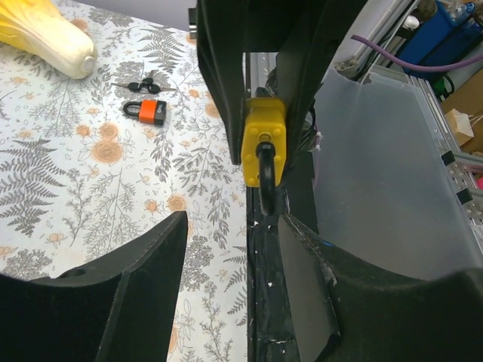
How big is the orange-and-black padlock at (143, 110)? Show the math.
Physical size ≈ 7.7 cm
Endpoints: (123, 108), (165, 113)
Apparent size = √((165 − 123)² + (113 − 108)²) = 42 px
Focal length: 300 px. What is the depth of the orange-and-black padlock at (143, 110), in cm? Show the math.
Depth = focal length × physical size ÷ apparent size = 300 × 7.7 ÷ 42 = 55.0 cm
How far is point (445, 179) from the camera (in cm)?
69.6
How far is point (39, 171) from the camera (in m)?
0.43
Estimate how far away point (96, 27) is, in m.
0.61
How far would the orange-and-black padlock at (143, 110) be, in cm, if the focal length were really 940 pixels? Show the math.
Depth = focal length × physical size ÷ apparent size = 940 × 7.7 ÷ 42 = 172.3 cm
